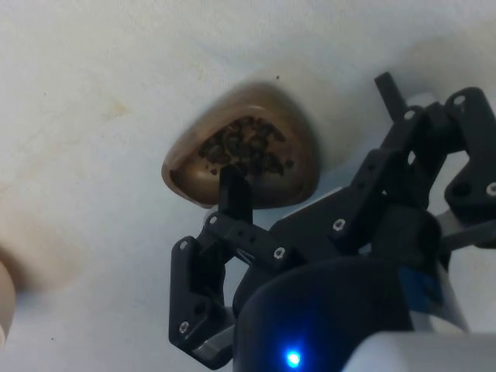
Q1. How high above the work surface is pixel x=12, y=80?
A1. It's 0.0 centimetres up.

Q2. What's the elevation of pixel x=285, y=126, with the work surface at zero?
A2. It's 2.2 centimetres up.

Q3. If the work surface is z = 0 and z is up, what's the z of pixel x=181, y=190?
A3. Its height is 1.9 centimetres.

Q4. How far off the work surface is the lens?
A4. It's 22.6 centimetres up.

